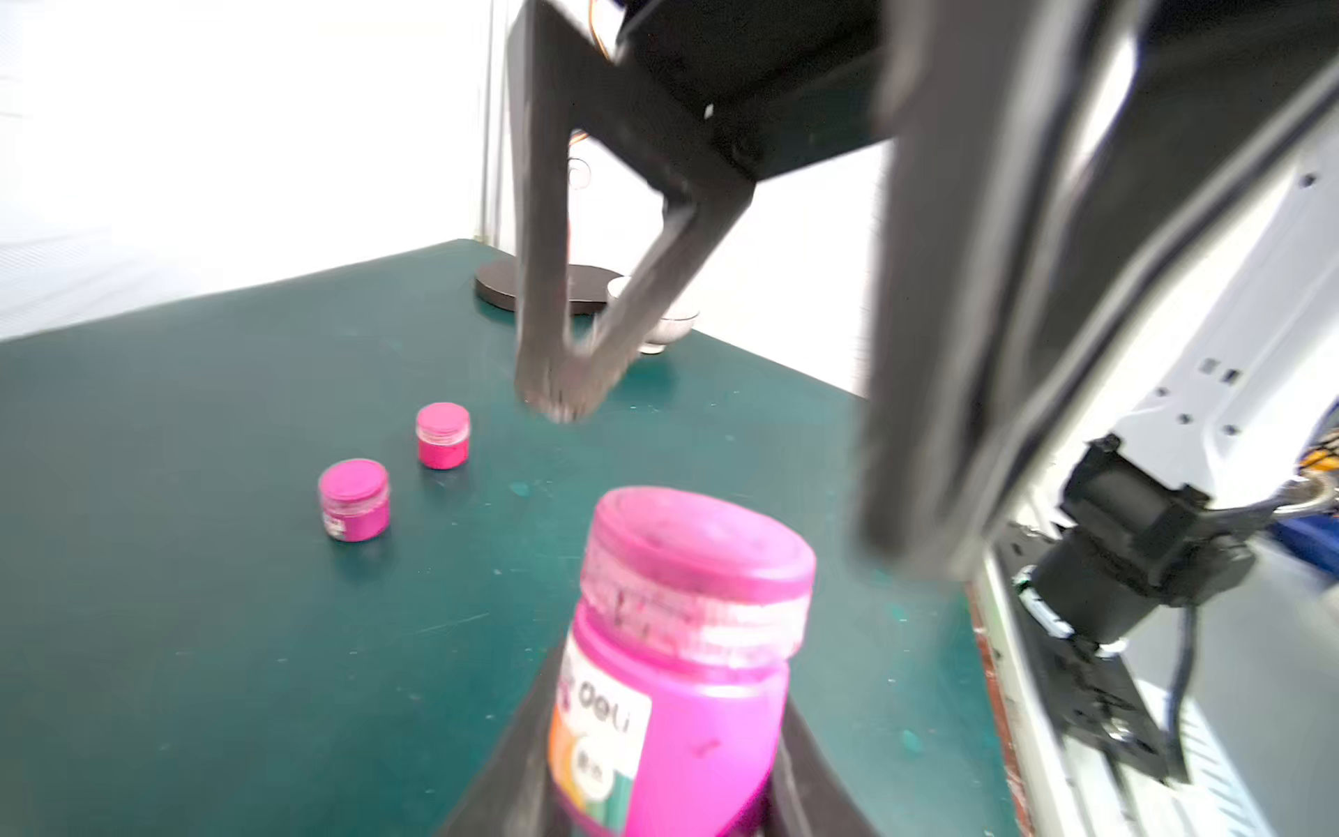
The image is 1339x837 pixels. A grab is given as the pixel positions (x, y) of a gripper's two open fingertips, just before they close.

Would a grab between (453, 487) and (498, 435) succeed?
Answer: No

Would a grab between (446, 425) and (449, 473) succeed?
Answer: Yes

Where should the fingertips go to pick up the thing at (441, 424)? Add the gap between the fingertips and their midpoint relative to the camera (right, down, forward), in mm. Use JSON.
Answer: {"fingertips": [[401, 450], [484, 446]], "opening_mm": 55, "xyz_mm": [-159, 30, 342]}

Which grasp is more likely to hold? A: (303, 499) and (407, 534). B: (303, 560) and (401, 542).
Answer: A

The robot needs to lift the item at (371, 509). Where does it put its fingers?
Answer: [[301, 526], [409, 503]]

